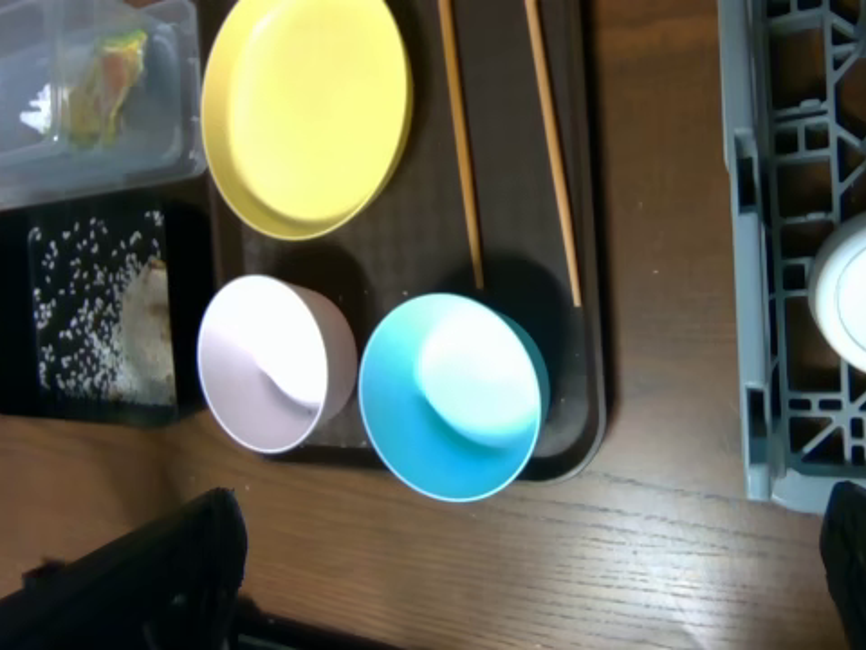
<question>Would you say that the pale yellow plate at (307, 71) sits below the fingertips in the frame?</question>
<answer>No.</answer>
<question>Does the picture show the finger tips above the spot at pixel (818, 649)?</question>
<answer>Yes.</answer>
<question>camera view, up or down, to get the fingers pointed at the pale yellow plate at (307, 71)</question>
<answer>In the wrist camera frame, the gripper points at the pale yellow plate at (307, 71) by going up.</answer>
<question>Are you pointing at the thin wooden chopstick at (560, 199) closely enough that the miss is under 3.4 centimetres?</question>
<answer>yes</answer>
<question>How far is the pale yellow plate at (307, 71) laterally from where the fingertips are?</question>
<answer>The left/right displacement of the pale yellow plate at (307, 71) relative to the tool tip is 15.4 centimetres to the left.</answer>
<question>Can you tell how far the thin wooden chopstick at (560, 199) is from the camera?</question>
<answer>From where the picture was taken, the thin wooden chopstick at (560, 199) is about 34.1 centimetres away.</answer>
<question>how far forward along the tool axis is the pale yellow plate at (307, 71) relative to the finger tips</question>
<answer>Only counting the approach direction, the pale yellow plate at (307, 71) is forward of the fingertip plane by 37.4 centimetres.</answer>
